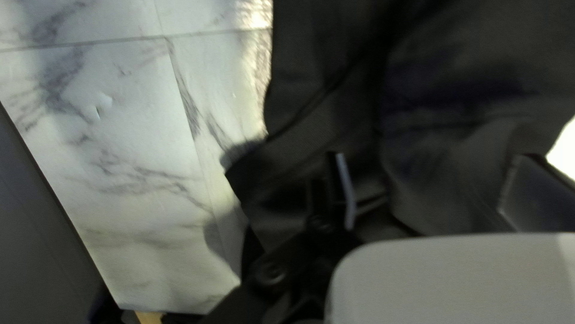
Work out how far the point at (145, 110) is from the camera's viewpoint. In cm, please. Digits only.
24.9
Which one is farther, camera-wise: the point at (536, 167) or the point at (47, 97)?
point at (47, 97)
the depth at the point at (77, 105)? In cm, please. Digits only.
25.4
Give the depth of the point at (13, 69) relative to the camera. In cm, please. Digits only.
24.5
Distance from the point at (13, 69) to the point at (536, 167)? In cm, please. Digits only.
33.8
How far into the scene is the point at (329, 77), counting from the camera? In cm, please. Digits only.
20.2
